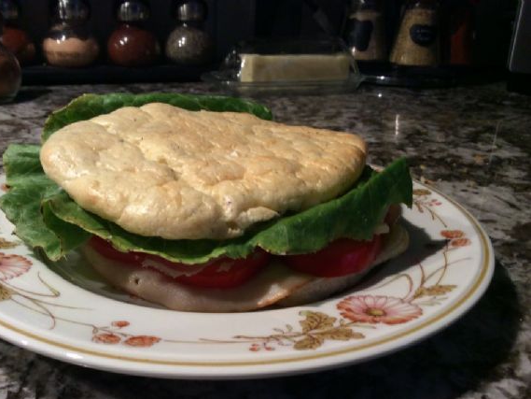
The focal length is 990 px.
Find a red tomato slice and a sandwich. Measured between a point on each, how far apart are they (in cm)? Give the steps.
Red tomato slice: at (192, 272), depth ≈ 33.8 cm
Sandwich: at (205, 200), depth ≈ 33.6 cm
Offset in the image plane ≈ 2.5 cm
Depth offset = 33.8 − 33.6 = 0.2 cm
Distance = √(offset in the image plane² + depth offset²) = √(2.5² + 0.2²) = 2.5 cm
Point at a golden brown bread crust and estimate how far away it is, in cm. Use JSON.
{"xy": [198, 170], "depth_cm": 35.2}
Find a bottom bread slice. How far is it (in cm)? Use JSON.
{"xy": [243, 294], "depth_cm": 33.6}
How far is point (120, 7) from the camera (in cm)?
78.0
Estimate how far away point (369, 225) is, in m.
0.35
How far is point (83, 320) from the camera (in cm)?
31.0
